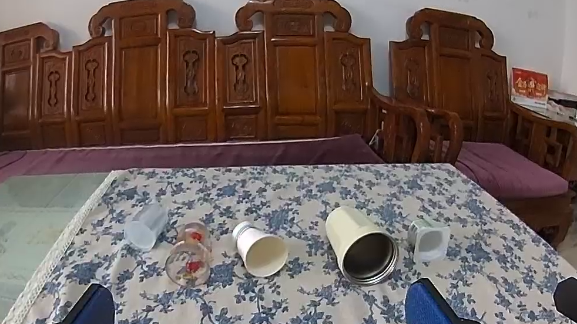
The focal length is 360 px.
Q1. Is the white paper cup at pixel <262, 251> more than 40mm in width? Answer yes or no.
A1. yes

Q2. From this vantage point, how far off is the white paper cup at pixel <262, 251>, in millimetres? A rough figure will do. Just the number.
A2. 539

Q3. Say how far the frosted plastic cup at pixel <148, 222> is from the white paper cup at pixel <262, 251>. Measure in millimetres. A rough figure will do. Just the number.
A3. 216

